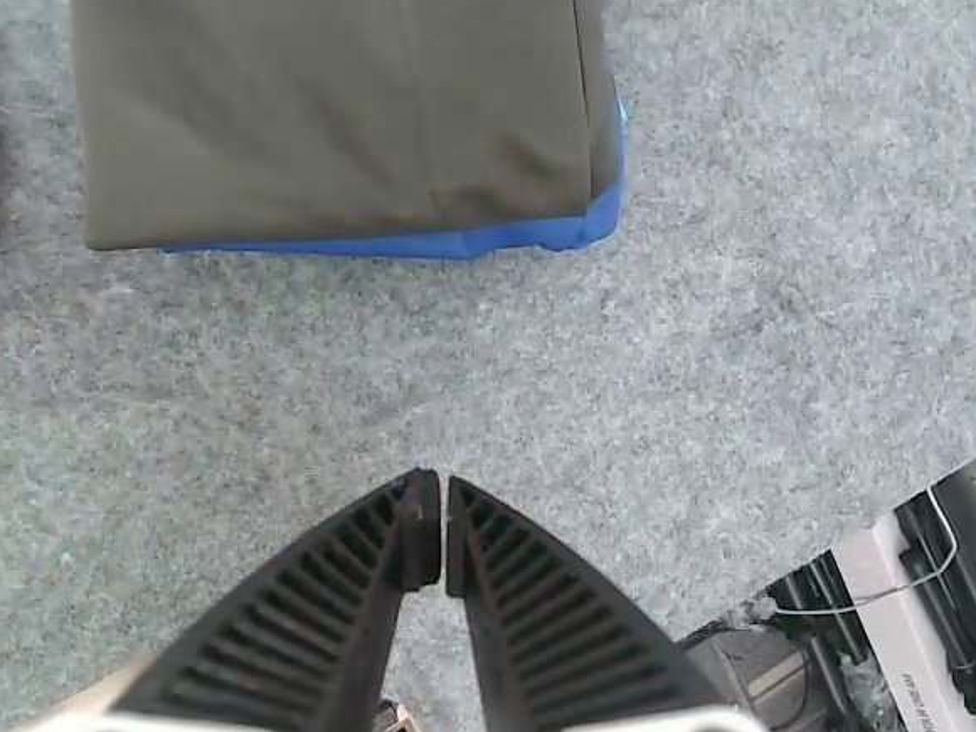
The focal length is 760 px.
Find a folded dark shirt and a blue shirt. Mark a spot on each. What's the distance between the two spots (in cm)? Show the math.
Folded dark shirt: at (337, 93), depth ≈ 21.1 cm
Blue shirt: at (448, 238), depth ≈ 24.0 cm
Difference across the image ≈ 4.6 cm
Depth difference = 24.0 - 21.1 = 2.9 cm
Distance = √(difference across the image² + depth difference²) = √(4.6² + 2.9²) = 5.4 cm
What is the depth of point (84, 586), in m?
0.25
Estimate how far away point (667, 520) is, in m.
0.30
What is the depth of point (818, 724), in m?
1.16
